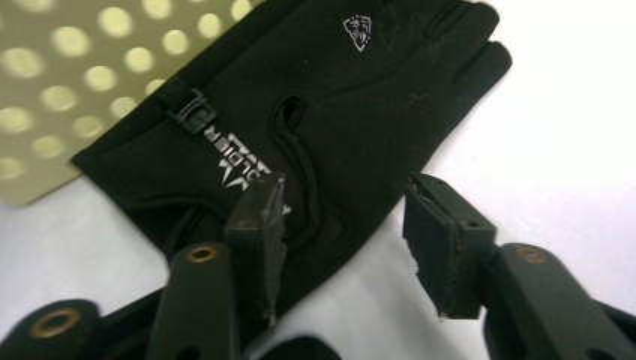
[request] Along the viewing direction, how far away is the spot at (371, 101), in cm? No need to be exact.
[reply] 12 centimetres
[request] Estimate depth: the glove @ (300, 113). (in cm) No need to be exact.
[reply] 11 centimetres
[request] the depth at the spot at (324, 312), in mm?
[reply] 107 millimetres
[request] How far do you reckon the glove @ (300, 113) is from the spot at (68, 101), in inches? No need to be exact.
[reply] 3 inches
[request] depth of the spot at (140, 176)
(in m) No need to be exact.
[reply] 0.10 metres
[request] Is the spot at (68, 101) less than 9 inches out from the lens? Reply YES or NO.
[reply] YES
